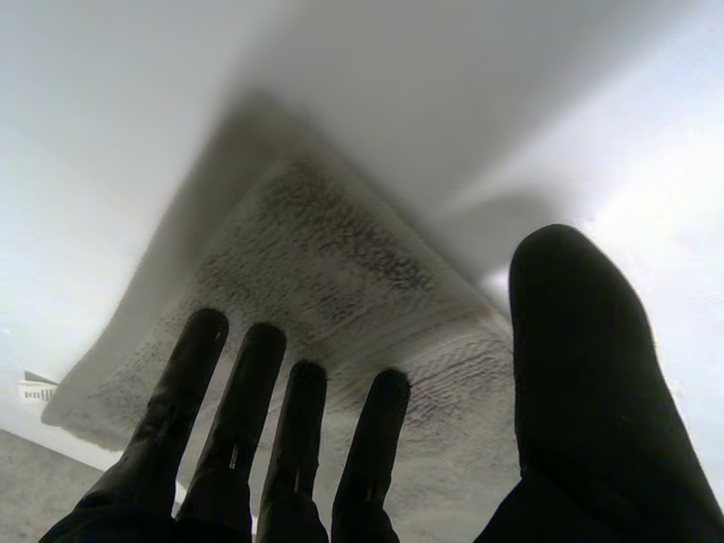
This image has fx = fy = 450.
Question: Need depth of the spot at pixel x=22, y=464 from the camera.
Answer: About 0.519 m from the camera.

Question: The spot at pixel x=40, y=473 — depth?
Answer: Close to 0.525 m.

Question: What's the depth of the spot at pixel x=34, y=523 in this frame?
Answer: Close to 0.504 m.

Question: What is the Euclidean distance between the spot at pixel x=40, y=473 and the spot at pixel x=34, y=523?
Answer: Straight line: 0.052 m.

